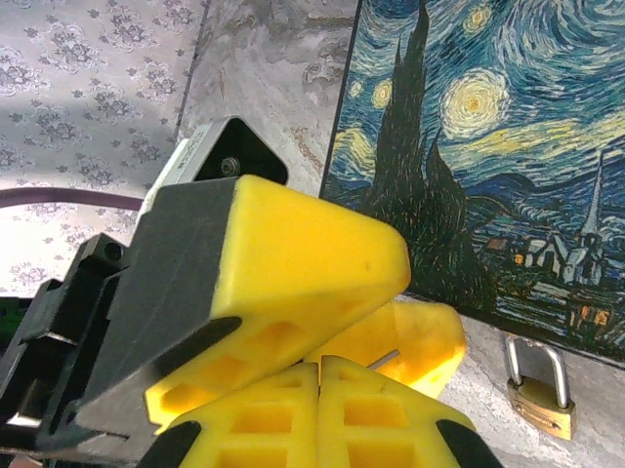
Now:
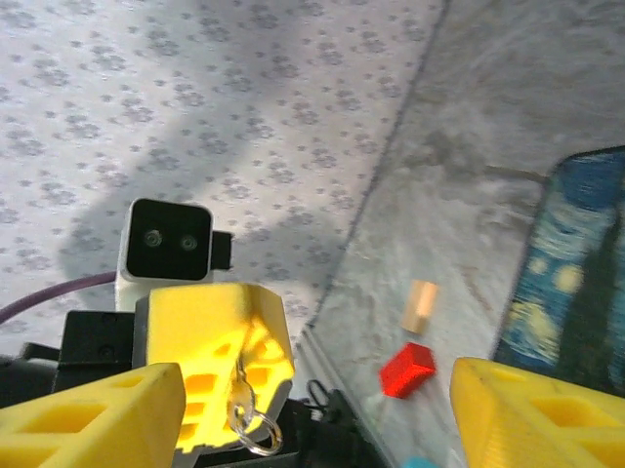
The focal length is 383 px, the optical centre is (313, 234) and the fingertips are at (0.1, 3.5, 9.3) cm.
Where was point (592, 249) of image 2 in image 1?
[400, 57]
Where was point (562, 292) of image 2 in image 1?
[377, 109]
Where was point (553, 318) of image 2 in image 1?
[371, 137]
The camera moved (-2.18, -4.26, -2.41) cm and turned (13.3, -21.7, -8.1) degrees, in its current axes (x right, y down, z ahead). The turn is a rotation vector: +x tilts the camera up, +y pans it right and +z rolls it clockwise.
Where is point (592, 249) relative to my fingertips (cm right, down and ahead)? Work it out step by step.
Same point in image 1: (400, 57)
Lens distortion: small
With the camera's turn undone = (400, 57) rotated by (-13.3, 21.7, 8.1) degrees = (583, 161)
Shift in y = 161 − 249 = -88 px
Pixels from centre = 161 − 234 = -73 px
Depth = (focal length × move down − pixels from centre × move ahead) ÷ shift = (383 × (-4.26) − (-73) × (-2.41)) ÷ (-88) = (-1631.58 − 175.93) ÷ (-88) = -1807.51 ÷ (-88) = 20.5 cm
Right of the camera ≈ 15.1 cm
Down from the camera ≈ 0.8 cm
From the fingertips = (right, down, depth) − fingertips = (15.1, 0.8, 20.5) − (0.1, 3.5, 9.3) = (15.0, -2.7, 11.2) cm
Is that point where the fingertips would close? no
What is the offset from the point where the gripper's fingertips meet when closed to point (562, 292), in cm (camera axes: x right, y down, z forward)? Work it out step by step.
Same point in image 1: (377, 109)
Lens distortion: small
With the camera's turn undone = (377, 109) rotated by (-13.3, 21.7, 8.1) degrees = (551, 213)
Shift in y = 213 − 292 = -79 px
Pixels from centre = 213 − 234 = -21 px
Depth = (focal length × move down − pixels from centre × move ahead) ÷ shift = (383 × (-4.26) − (-21) × (-2.41)) ÷ (-79) = (-1631.58 − 50.61) ÷ (-79) = -1682.19 ÷ (-79) = 21.3 cm
Right of the camera ≈ 14.0 cm
Down from the camera ≈ 3.3 cm
From the fingertips = (right, down, depth) − fingertips = (14.0, 3.3, 21.3) − (0.1, 3.5, 9.3) = (13.9, -0.2, 12.0) cm
Is that point where the fingertips would close? no
